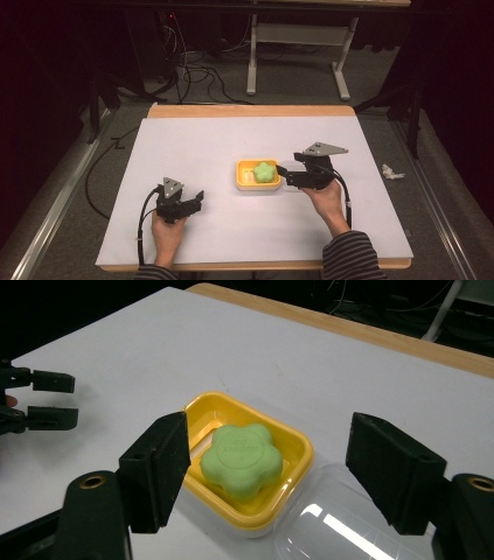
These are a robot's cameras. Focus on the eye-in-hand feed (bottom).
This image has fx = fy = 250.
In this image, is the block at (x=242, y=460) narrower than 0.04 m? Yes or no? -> no
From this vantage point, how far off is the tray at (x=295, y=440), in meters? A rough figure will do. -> 0.22
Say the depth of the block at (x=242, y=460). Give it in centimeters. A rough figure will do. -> 19
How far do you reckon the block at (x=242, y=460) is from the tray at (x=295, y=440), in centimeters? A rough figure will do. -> 5
